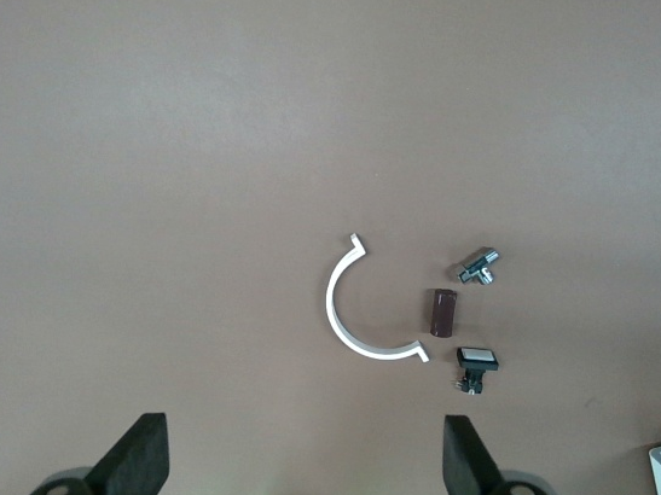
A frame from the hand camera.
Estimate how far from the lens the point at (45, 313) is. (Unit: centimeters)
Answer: Looks like 68.0 centimeters.
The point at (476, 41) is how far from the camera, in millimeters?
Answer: 580 millimeters, roughly.
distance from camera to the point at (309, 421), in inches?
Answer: Around 26.8 inches.
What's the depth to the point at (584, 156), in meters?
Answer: It's roughly 0.595 meters from the lens.
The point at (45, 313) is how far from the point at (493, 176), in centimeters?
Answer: I get 65.9 centimeters.
